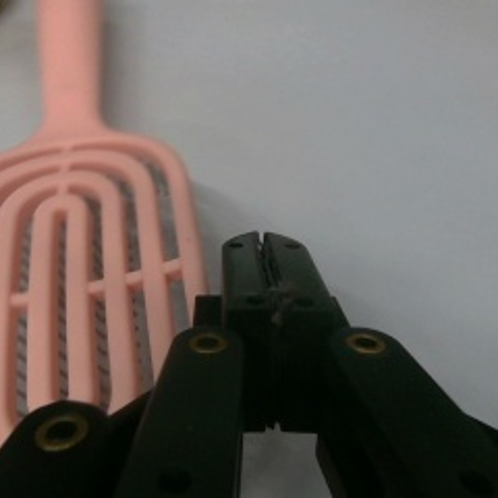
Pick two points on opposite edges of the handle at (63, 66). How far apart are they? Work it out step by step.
True size ≈ 2.0 cm
Endpoints: (43, 67), (99, 66)
Apparent size = sqrt((99 - 43)^2 + (67 - 66)^2) = 56 px
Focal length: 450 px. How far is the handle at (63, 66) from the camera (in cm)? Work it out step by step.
Depth = focal length * true size / apparent size = 450 * 2.0 / 56 = 16.1 cm
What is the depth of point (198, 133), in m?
0.180
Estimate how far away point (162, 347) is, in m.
0.086
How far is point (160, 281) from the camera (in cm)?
9.3
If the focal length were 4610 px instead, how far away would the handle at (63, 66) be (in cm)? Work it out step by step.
Depth = focal length * true size / apparent size = 4610 * 2.0 / 56 = 164.6 cm
